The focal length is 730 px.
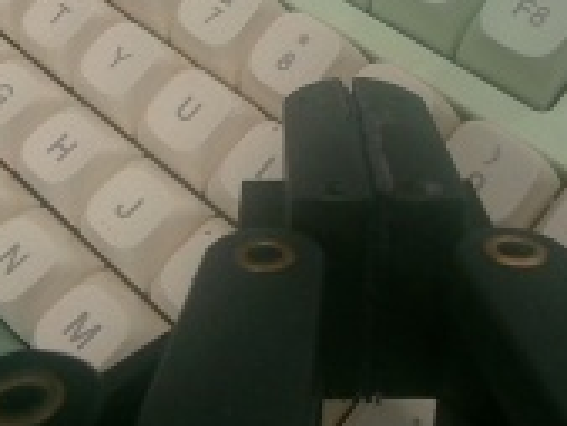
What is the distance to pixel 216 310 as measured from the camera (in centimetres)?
6.5

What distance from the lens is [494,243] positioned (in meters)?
0.074

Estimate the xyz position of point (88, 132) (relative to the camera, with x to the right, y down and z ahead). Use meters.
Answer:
(-0.035, -0.015, 0.130)

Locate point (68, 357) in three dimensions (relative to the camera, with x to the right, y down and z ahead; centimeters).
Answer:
(-1.8, 1.2, 6.2)

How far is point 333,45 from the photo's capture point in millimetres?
122

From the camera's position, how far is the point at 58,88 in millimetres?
138

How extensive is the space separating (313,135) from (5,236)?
0.208 ft

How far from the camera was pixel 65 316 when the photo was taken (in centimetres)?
11.7

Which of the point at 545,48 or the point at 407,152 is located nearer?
the point at 407,152

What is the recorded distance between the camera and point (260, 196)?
9.1 centimetres

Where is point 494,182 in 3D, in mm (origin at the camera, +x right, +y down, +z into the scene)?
(31, -5, 108)

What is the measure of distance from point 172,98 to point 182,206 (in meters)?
0.020

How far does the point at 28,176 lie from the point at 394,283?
0.078 m

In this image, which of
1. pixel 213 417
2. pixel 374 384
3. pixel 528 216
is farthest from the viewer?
pixel 528 216

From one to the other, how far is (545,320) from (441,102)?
0.061 metres

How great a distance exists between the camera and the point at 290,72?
0.403ft

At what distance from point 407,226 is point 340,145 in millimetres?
15

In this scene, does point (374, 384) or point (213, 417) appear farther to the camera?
point (374, 384)

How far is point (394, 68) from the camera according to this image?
122 millimetres

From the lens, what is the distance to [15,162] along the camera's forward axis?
0.434ft

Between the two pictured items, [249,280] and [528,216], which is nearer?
[249,280]

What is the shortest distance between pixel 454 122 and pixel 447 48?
15 mm

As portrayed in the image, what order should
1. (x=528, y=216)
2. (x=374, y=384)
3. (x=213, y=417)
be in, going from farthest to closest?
(x=528, y=216), (x=374, y=384), (x=213, y=417)
